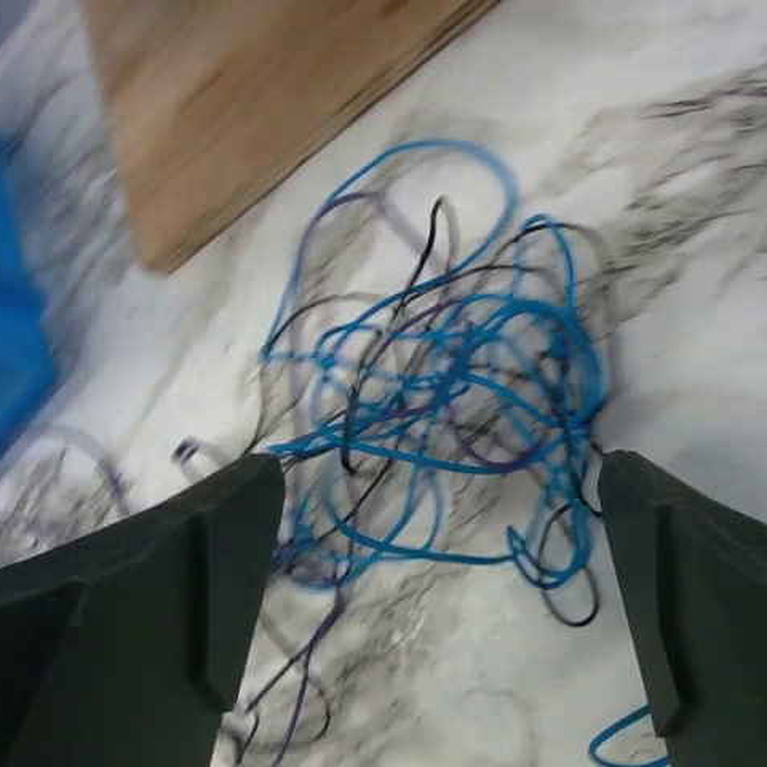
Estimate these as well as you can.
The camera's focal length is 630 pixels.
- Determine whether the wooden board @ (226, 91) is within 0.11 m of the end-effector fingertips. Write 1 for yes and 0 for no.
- 0
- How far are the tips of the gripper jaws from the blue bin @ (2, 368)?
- roughly 0.250 m
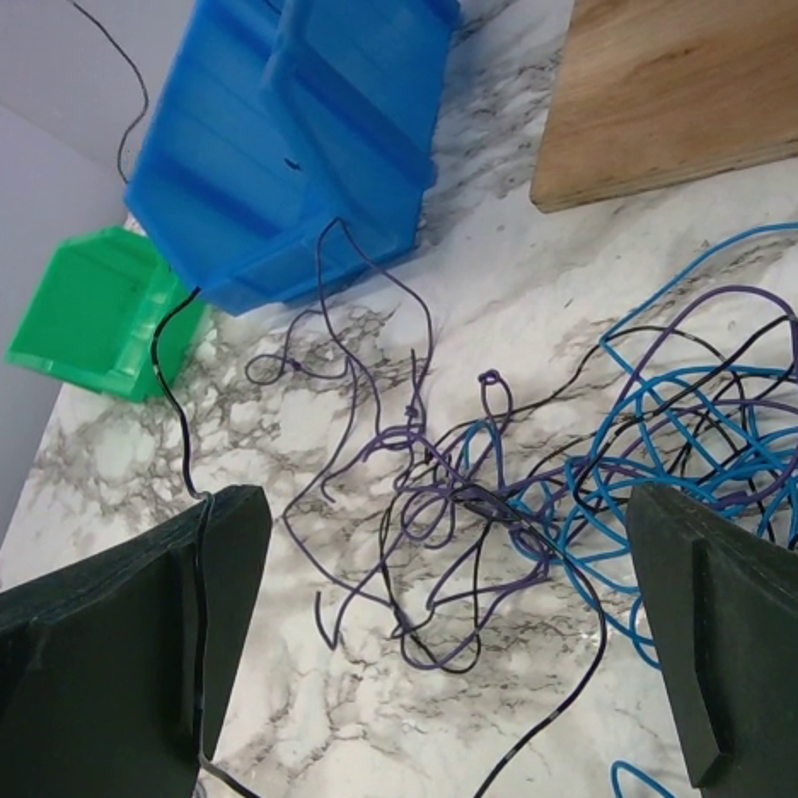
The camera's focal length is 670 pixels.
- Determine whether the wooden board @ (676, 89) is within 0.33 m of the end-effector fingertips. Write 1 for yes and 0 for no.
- 1
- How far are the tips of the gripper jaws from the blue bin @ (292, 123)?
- roughly 0.240 m
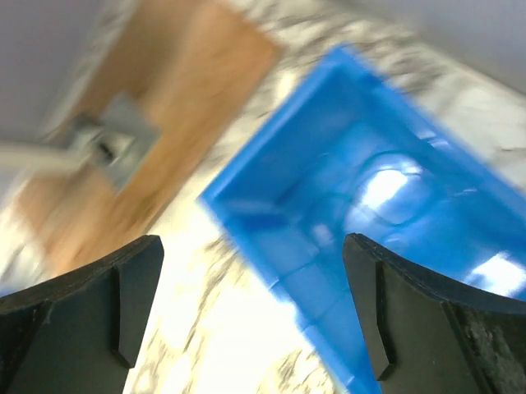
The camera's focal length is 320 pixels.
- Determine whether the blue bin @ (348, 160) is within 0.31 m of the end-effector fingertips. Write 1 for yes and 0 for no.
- 1
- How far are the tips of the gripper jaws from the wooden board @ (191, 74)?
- roughly 0.287 m
